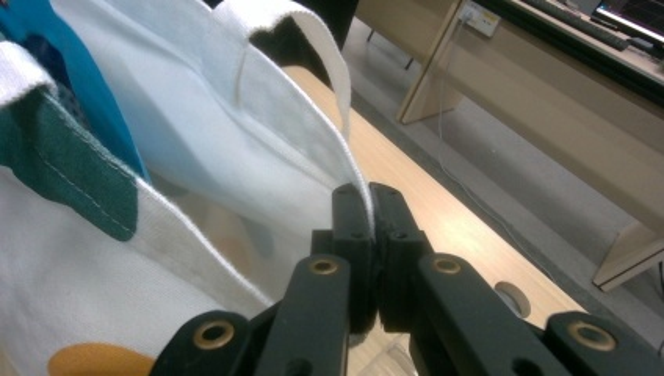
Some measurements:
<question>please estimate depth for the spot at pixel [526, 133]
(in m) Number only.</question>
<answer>1.49</answer>
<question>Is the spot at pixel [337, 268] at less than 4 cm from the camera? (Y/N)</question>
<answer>N.</answer>
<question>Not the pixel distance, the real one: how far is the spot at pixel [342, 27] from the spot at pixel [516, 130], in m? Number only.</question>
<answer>0.89</answer>
